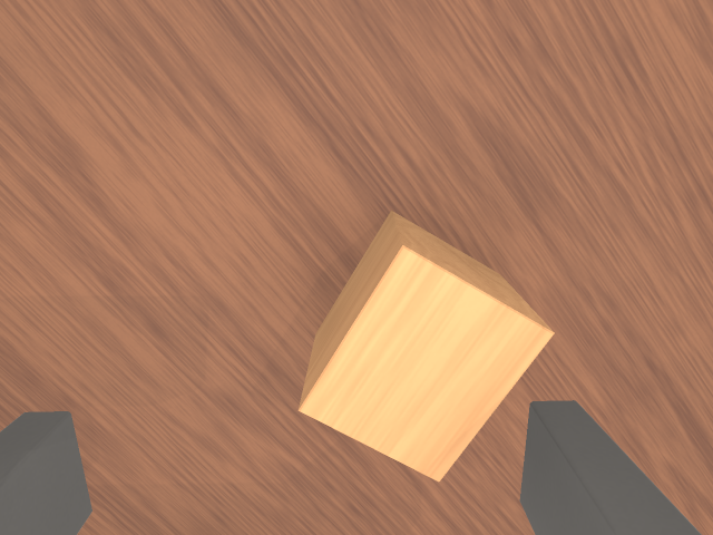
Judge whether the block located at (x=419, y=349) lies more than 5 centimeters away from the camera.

yes

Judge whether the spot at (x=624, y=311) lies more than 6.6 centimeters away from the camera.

yes

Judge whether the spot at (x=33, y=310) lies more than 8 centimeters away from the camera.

yes

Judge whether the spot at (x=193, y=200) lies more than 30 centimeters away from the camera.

no

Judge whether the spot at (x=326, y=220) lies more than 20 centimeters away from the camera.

no

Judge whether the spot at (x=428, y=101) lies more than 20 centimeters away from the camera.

no

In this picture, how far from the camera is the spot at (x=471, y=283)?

~9.0 centimeters

